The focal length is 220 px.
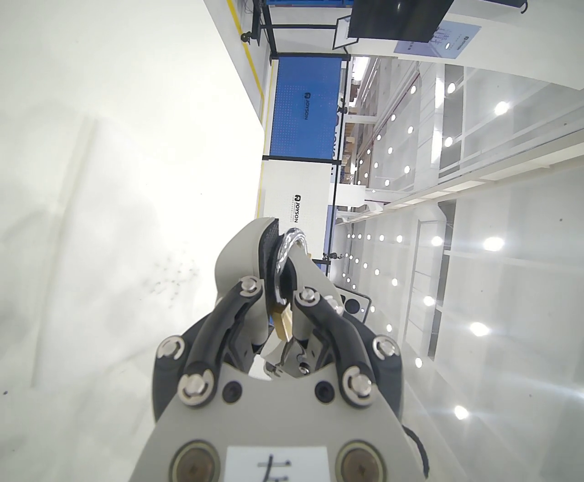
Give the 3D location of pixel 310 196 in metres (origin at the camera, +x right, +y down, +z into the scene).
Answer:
(0.374, -0.616, 3.012)

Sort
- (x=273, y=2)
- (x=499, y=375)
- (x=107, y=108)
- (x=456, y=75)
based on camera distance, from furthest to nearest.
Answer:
(x=456, y=75) > (x=499, y=375) > (x=273, y=2) > (x=107, y=108)

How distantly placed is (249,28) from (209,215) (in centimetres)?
269.2

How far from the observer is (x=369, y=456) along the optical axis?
4.8cm

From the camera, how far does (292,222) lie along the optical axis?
120.20 inches

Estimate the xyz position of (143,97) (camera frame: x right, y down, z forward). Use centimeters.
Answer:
(-12.5, -12.7, 18.6)

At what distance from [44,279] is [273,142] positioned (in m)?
3.243

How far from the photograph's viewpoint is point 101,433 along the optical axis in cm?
18.9

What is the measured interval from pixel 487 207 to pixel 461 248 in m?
0.817

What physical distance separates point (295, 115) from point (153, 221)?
3.252 metres

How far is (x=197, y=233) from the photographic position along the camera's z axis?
32.4cm

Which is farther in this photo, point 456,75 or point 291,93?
point 456,75

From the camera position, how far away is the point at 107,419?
0.643 ft

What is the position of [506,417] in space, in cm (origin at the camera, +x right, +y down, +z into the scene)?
(318.6, 251.9, 271.1)

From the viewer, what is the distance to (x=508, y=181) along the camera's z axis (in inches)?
127.08

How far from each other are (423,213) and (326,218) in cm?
322.7

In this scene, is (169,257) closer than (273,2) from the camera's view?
Yes

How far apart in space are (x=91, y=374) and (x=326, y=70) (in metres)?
3.725

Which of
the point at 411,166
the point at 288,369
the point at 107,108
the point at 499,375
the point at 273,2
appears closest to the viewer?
the point at 107,108

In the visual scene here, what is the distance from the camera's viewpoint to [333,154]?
9.651 feet

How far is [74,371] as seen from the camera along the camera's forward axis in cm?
15.7

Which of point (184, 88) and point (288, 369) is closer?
point (288, 369)

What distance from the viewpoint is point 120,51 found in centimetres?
15.3
